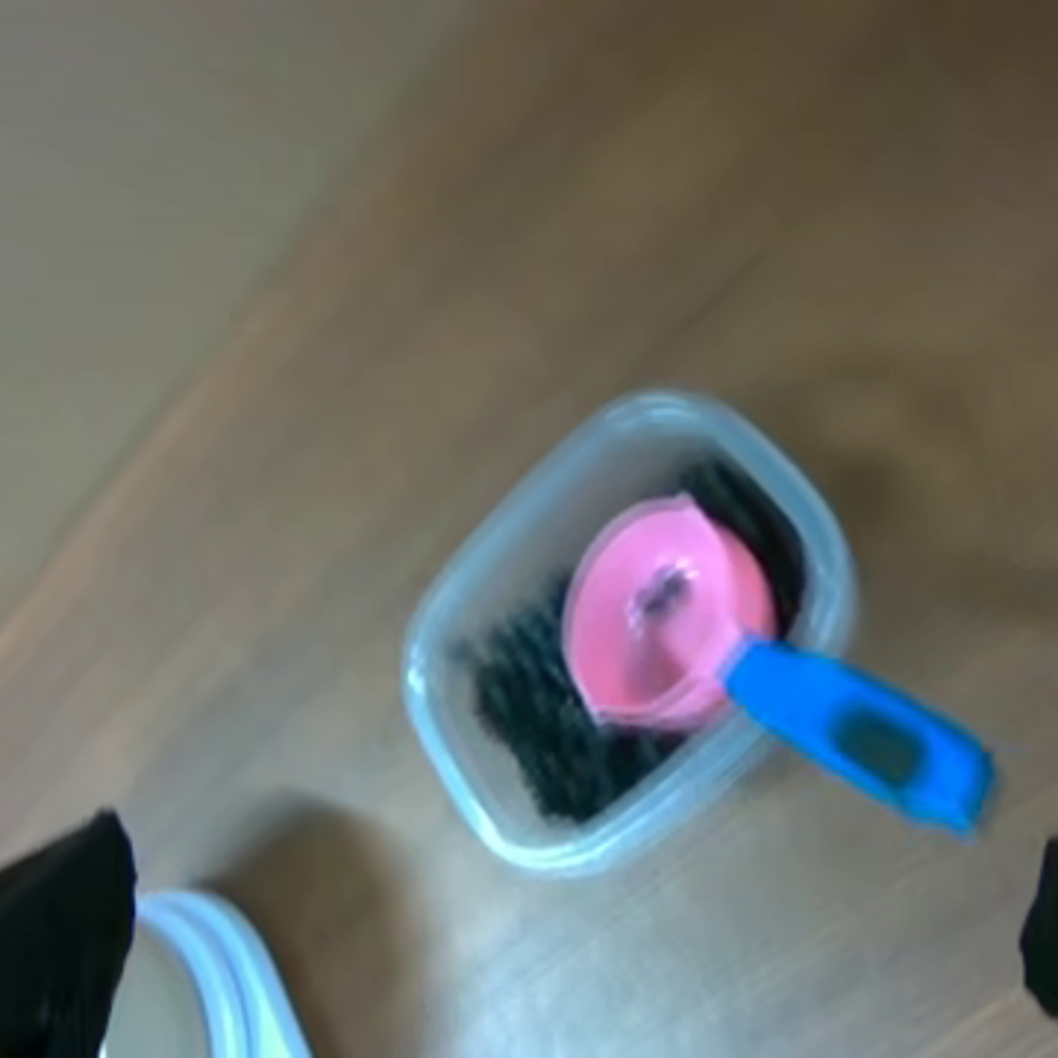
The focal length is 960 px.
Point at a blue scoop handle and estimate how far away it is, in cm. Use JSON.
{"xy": [830, 709], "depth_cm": 25.6}
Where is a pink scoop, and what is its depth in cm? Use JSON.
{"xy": [668, 603], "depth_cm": 35.2}
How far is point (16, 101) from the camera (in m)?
0.43
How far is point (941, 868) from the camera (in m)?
0.32
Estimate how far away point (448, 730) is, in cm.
34.5
